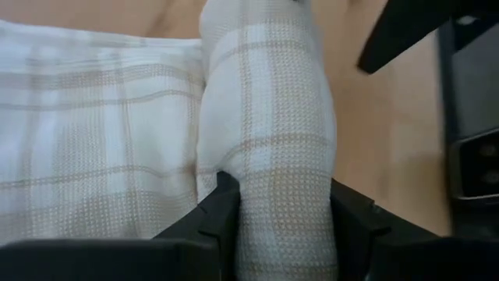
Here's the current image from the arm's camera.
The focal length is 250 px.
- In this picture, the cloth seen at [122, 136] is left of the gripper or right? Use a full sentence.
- In the photo, the cloth seen at [122, 136] is found to the left of the gripper.
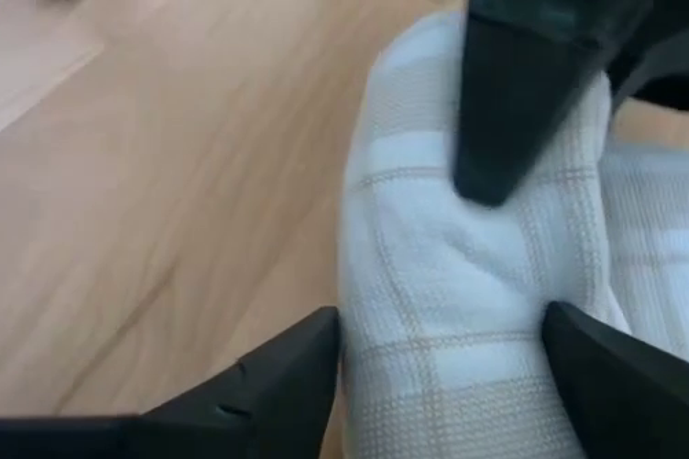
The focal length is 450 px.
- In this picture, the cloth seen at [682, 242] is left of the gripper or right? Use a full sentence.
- In the photo, the cloth seen at [682, 242] is found to the right of the gripper.
